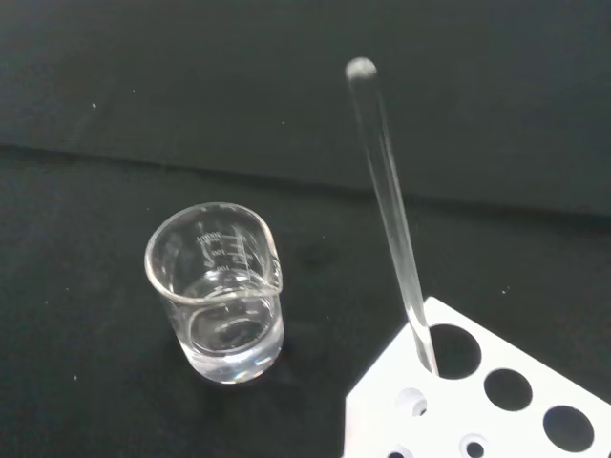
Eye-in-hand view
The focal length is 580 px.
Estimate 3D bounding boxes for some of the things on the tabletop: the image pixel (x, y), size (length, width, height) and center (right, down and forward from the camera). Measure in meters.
- clear glass beaker: [215, 268]; [0.067, 0.065, 0.098]; [-0.048, 0.042, 0.345] m

